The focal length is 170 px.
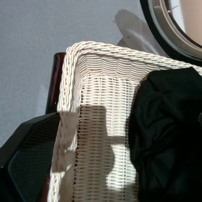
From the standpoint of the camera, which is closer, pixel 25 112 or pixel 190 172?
pixel 190 172

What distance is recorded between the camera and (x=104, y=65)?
0.25 metres

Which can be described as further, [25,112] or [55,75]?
[25,112]

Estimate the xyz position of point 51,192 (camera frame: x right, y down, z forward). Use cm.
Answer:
(-5.8, 10.8, 19.6)

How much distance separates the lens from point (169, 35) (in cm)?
30.8

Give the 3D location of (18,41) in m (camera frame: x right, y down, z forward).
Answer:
(-0.313, -0.225, 0.642)

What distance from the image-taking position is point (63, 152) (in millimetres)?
212

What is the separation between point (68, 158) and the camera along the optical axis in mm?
227

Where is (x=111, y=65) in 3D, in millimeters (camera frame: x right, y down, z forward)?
(16, -54, 248)

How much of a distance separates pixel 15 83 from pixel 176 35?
1.794 feet

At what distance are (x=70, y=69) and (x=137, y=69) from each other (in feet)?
0.33

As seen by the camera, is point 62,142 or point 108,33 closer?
point 62,142

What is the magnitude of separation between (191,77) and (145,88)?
7.8 centimetres

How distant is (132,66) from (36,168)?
20.5 cm

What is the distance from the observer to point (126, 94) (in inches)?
11.01

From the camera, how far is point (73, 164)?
245mm

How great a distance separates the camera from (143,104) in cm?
26.3

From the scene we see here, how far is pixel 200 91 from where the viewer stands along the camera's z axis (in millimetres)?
263

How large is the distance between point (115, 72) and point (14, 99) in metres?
0.47

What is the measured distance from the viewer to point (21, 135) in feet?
0.25

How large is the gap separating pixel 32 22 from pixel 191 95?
654 mm
